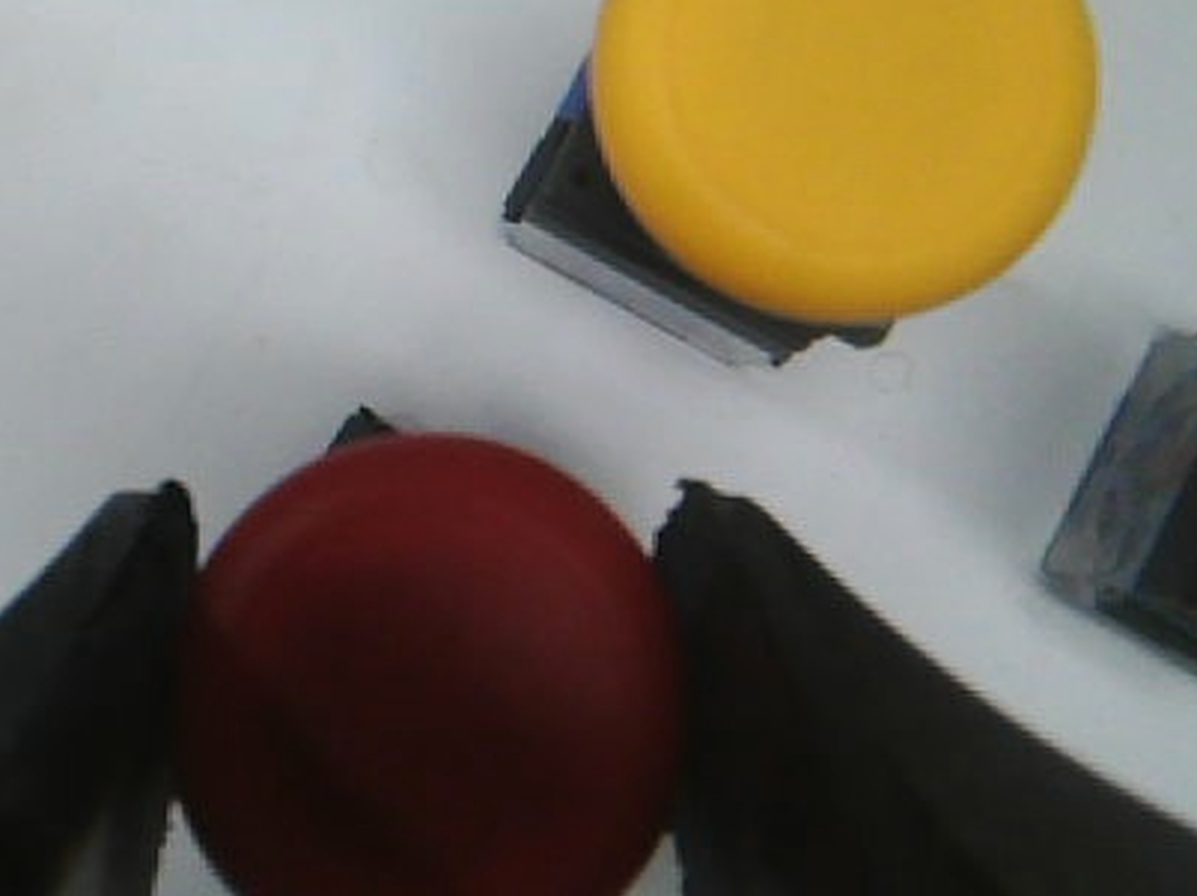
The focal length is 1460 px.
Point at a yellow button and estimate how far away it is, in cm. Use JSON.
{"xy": [847, 49], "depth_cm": 11.1}
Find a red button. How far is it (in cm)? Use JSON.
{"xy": [430, 739], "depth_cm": 10.5}
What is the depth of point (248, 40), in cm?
18.8
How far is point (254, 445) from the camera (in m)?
0.182
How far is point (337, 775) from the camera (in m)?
0.105
